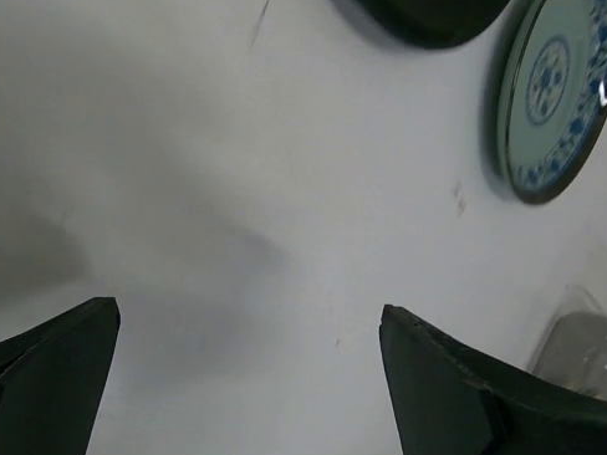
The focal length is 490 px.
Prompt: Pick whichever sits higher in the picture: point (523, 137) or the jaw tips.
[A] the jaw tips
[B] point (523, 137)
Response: B

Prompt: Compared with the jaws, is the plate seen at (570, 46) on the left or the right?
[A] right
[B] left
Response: A

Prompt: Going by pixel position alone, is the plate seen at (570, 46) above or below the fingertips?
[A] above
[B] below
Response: A

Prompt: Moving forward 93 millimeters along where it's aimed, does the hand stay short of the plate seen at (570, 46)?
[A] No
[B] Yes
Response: B

